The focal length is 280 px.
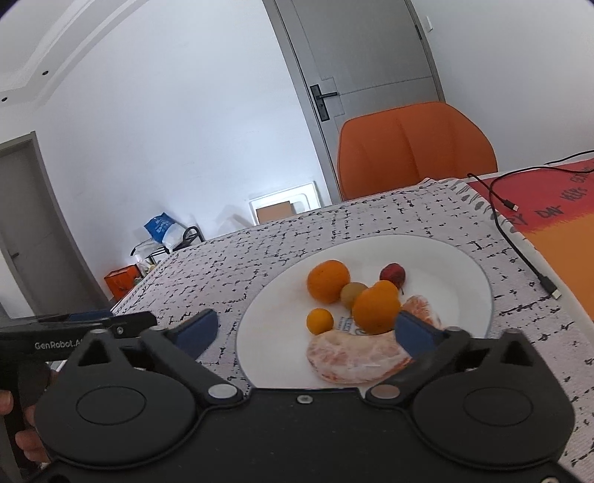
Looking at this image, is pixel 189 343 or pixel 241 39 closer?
pixel 189 343

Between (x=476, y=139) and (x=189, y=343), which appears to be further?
(x=476, y=139)

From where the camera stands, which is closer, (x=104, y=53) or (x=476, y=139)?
(x=476, y=139)

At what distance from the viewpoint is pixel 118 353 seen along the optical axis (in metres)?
0.064

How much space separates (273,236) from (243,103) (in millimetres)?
1426

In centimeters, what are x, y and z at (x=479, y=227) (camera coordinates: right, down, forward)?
(21.9, -2.3, 29.9)

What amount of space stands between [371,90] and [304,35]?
540mm

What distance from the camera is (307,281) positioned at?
0.283 metres

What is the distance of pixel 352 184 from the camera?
695 millimetres

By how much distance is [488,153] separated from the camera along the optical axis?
24.46 inches

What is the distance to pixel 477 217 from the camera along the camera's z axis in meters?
0.320

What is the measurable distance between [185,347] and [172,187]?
2070 mm

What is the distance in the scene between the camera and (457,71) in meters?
1.070

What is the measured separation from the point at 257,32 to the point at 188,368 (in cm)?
188.1

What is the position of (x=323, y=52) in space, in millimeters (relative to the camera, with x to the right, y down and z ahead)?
(111, -1154, 1366)

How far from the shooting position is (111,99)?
61.41 inches

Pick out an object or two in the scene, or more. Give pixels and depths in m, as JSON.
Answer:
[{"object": "white round plate", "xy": [479, 275], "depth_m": 0.181}]

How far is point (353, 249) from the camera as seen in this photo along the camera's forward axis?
0.291 meters
